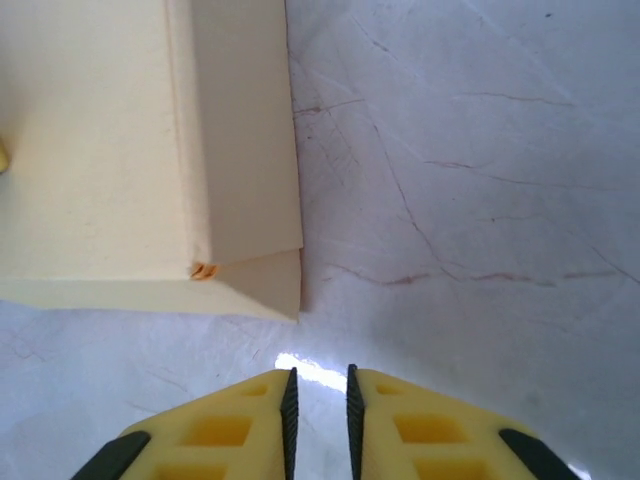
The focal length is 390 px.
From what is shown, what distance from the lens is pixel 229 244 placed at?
0.091 meters

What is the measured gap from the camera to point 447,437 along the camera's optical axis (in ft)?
0.219

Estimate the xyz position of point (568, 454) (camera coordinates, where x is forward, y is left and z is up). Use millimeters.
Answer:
(89, -58, -49)

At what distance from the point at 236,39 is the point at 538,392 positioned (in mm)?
110

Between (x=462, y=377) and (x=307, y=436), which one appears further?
(x=307, y=436)

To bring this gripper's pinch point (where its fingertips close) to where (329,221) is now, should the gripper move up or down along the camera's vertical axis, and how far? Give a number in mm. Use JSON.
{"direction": "up", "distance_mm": 41}

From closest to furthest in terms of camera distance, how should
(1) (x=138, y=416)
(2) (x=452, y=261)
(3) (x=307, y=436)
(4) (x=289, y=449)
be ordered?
(4) (x=289, y=449), (2) (x=452, y=261), (3) (x=307, y=436), (1) (x=138, y=416)

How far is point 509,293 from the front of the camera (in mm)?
92

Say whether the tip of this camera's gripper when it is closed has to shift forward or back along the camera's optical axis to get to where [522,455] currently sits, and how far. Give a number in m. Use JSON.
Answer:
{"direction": "back", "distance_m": 0.037}

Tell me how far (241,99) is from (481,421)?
85mm

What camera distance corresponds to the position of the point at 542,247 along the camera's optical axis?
0.288ft

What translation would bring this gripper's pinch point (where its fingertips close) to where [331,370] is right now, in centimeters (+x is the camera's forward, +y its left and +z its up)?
(2.5, -0.3, -0.4)

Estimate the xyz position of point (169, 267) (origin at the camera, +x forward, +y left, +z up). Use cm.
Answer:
(9.1, 3.4, -0.6)

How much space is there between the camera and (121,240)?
3.92 inches

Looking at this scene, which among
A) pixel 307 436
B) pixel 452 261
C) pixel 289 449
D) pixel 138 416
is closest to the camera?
pixel 289 449

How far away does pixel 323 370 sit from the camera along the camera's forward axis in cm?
11.9

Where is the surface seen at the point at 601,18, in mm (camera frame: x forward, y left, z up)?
(79, -58, 45)

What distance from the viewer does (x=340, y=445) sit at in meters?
0.118

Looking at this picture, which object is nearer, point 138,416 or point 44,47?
point 44,47

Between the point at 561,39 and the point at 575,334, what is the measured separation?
0.064 meters

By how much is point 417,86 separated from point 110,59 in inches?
3.00

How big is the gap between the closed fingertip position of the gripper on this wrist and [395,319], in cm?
2.8

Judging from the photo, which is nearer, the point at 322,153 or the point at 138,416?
the point at 322,153

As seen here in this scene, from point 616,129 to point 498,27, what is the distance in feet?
0.110

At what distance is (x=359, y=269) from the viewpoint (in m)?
0.110

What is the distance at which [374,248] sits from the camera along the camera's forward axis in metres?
0.107

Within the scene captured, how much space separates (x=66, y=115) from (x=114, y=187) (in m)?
0.028
